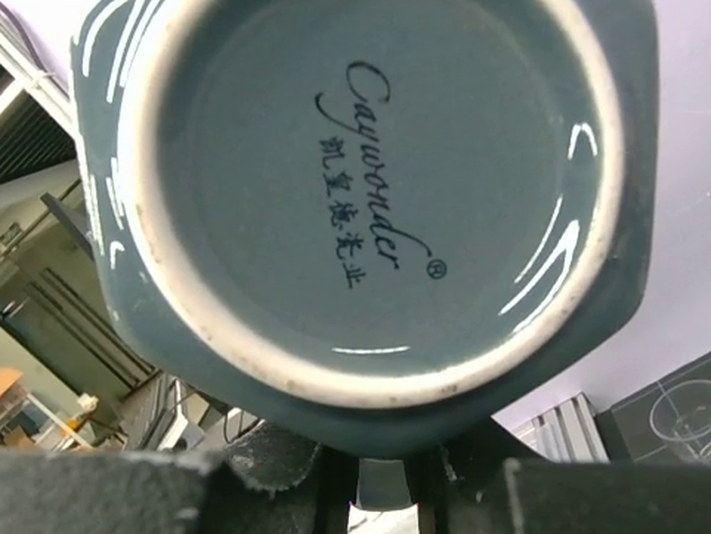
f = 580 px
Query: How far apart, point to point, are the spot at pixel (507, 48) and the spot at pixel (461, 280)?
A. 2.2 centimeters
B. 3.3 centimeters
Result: B
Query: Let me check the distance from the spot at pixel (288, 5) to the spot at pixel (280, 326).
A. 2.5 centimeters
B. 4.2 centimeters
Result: B
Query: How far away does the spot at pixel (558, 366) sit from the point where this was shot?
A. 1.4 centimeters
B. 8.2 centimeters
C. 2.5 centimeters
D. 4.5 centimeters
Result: B
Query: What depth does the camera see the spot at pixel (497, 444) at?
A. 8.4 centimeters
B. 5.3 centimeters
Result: A
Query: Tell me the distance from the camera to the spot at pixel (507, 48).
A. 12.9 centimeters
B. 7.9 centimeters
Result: B
